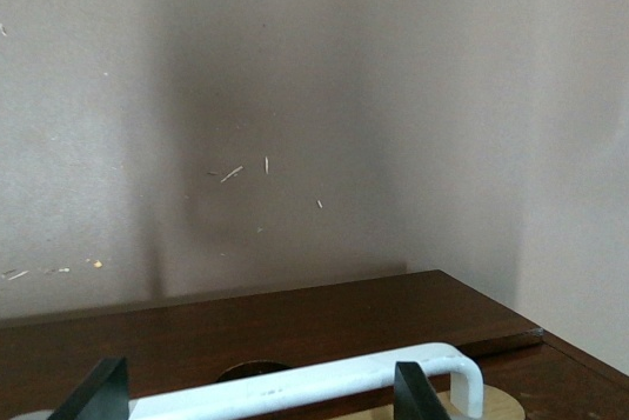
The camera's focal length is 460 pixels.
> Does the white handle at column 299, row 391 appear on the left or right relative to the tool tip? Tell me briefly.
It's right for the white handle at column 299, row 391.
